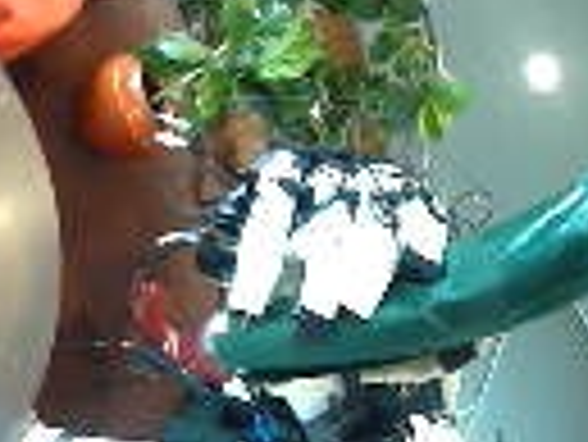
What is the Euclidean distance between the point at (257, 348) and the point at (180, 416) in cm? -> Approx. 273 centimetres.
Tell me the distance from the camera to the point at (275, 47). I need it in cm. -> Approx. 96 centimetres.
Measure the straight-line distance from the point at (394, 316) to the point at (102, 312). I need it in cm. -> Approx. 198 centimetres.
how far away is the point at (257, 348) from the camera in this shot
I need it in cm. -> Approx. 17 centimetres.
What distance is the point at (102, 312) from the camera at in cm? -> Approx. 171 centimetres.
Using depth, how far is the point at (116, 371) from the point at (98, 189) in cm? -> Approx. 116 centimetres.
Seen from the camera, which is farther off, the point at (394, 316) or the point at (180, 416)? -> The point at (180, 416).
what depth is the point at (98, 189) at
I need it in cm. -> Approx. 187 centimetres.
